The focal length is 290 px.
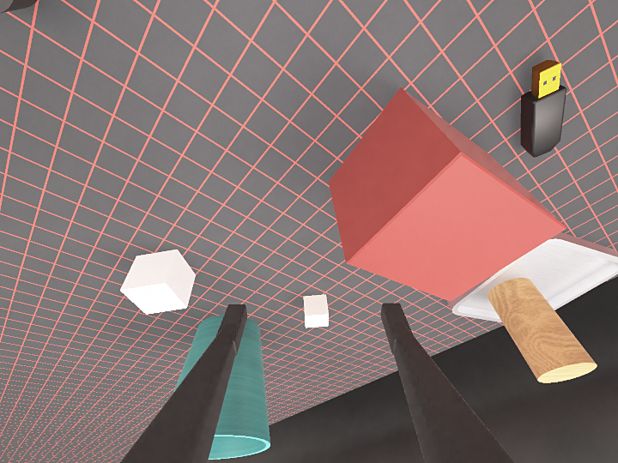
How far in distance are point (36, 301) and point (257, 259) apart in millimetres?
175

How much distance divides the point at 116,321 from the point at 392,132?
26.3 cm

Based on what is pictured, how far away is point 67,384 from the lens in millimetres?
328

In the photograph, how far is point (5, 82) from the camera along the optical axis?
0.382 ft

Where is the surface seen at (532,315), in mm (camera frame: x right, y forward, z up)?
(169, 215, -64)

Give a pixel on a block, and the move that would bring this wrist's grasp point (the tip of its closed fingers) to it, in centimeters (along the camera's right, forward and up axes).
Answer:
[316,310], offset (0.3, 8.5, -2.4)

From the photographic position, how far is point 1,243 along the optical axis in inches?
6.89

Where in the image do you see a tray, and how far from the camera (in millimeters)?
[548,274], 238 millimeters

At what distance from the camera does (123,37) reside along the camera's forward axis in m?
0.11

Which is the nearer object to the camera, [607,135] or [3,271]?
[607,135]

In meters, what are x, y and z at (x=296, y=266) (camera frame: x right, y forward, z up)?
(-0.009, 0.211, -0.026)

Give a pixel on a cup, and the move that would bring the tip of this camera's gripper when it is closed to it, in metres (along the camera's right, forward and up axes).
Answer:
(239, 395), offset (-0.051, 0.059, -0.077)

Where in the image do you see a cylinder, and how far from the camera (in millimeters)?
(539, 332), 208 millimeters

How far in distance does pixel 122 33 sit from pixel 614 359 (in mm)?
647

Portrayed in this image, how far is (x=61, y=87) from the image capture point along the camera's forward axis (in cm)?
11.9

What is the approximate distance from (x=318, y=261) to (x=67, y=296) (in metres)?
0.19

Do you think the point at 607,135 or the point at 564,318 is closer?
the point at 607,135

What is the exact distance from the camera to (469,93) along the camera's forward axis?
0.13m

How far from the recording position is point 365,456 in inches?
24.69

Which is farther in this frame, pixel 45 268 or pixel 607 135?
pixel 45 268

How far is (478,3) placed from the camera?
110 mm

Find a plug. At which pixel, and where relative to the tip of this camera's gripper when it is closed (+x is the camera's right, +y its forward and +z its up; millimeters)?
(542, 110), offset (105, -12, 95)
